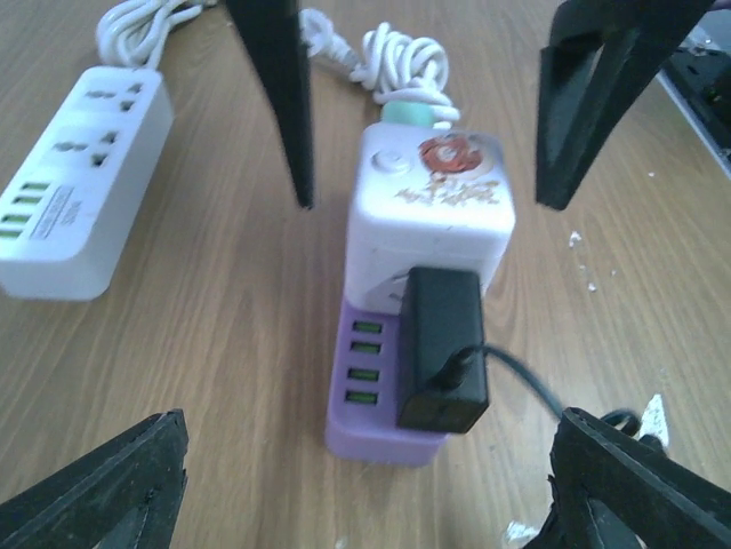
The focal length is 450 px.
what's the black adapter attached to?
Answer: the purple and white power strip
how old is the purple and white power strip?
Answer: can't tell from the photo
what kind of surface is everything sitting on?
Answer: brown wood-grain surface
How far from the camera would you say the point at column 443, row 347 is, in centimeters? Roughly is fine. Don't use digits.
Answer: Fourteen centimetres.
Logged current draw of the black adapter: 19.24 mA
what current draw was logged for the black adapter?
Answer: 19.24 mA
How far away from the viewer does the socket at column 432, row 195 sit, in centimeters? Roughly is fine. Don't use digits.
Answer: Fifteen centimetres.
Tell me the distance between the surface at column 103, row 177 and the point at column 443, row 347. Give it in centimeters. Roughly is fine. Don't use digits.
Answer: Twenty centimetres.
